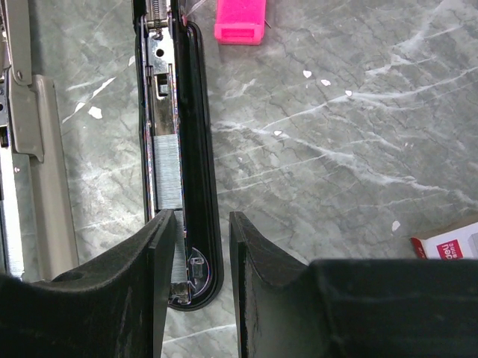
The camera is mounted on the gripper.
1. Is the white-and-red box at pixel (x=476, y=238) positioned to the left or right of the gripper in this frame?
right
